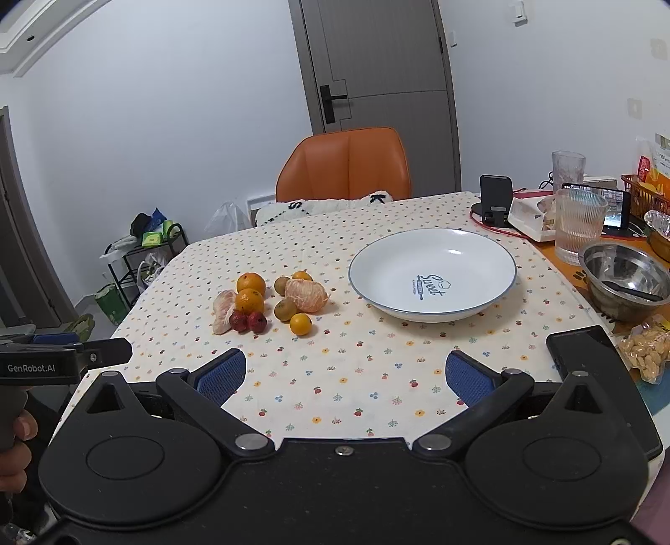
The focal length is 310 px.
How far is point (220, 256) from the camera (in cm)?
61.3
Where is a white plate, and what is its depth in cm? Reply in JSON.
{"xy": [419, 275], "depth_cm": 41.5}
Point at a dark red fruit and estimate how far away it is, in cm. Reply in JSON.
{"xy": [256, 320], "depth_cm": 36.6}
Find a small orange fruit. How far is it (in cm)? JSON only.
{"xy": [250, 299], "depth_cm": 39.1}
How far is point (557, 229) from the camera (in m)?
0.391
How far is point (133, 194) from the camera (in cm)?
179.0
